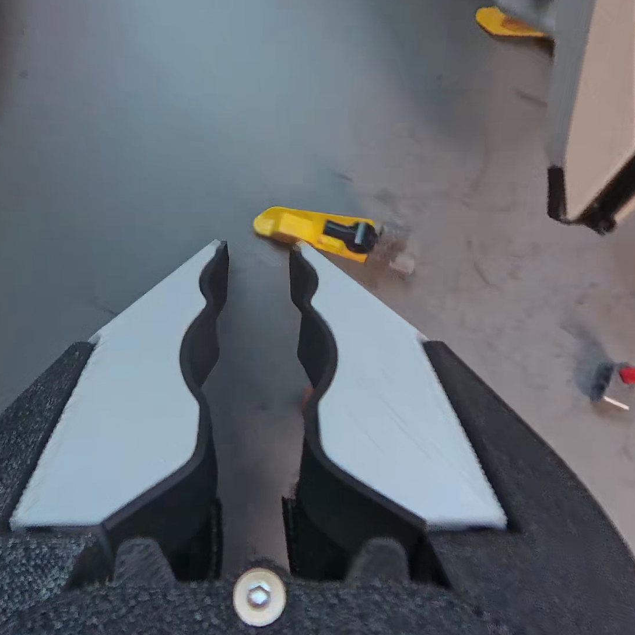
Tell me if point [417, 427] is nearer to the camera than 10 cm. Yes
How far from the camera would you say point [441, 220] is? Approx. 16.4 cm
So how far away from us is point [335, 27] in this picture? Approx. 16.6 cm
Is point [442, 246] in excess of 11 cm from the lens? Yes
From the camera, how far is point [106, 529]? Approx. 6.1 cm
